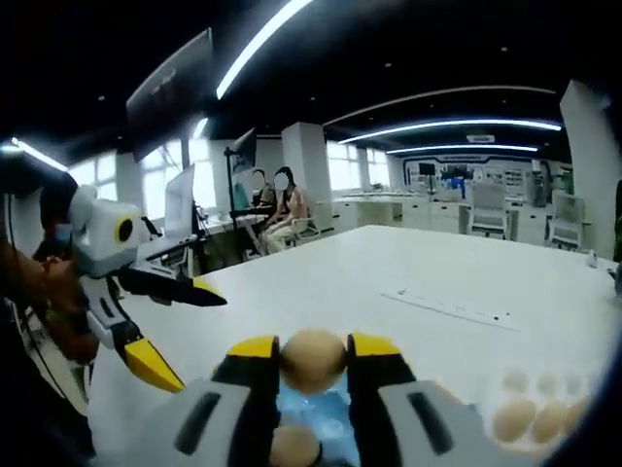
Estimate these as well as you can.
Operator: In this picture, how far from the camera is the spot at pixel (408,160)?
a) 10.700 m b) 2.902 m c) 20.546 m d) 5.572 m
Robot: d) 5.572 m
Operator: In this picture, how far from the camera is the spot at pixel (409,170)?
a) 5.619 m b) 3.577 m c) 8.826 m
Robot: a) 5.619 m
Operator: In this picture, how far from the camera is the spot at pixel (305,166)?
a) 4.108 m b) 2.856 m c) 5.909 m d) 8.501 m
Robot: a) 4.108 m
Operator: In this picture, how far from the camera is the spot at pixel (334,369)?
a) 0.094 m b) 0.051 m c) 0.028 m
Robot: a) 0.094 m
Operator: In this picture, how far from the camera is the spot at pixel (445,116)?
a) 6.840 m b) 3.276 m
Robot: b) 3.276 m
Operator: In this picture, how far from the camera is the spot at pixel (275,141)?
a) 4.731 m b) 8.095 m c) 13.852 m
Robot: a) 4.731 m
